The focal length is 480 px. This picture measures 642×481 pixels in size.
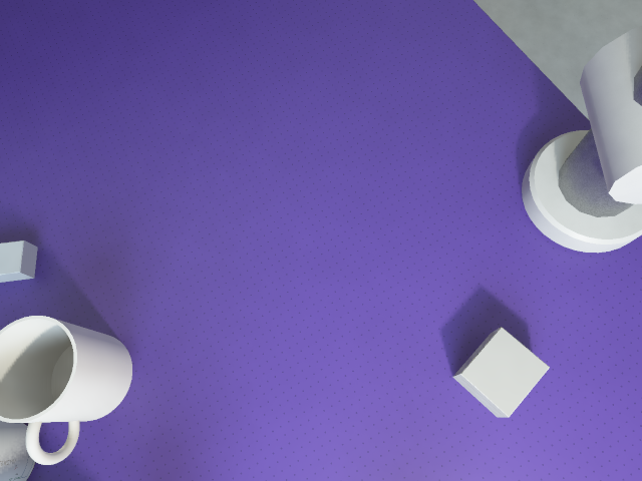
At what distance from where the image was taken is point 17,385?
465 mm

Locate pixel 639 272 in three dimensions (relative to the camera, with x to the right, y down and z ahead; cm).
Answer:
(33.8, 3.4, 50.8)

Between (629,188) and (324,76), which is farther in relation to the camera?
(324,76)

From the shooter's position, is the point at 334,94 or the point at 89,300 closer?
the point at 89,300

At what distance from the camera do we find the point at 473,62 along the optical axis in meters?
0.616

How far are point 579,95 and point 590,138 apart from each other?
1.400 meters

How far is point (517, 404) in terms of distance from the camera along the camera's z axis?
435 mm

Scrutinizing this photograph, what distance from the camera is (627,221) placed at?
492 millimetres

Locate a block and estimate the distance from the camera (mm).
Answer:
(501, 373), 445 mm

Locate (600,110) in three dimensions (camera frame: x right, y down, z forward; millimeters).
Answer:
(231, -108, 397)

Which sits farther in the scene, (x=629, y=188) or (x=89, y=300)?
(x=89, y=300)

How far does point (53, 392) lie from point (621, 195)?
0.587 metres

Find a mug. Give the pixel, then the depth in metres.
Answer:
(47, 373), 0.513 metres

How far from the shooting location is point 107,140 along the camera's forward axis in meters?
0.623

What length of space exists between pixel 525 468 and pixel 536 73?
458 mm

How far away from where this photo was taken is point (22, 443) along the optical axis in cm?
47.7

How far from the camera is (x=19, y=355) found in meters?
0.468

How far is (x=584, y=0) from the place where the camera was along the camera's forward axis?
69.32 inches

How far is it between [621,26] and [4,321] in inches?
80.03
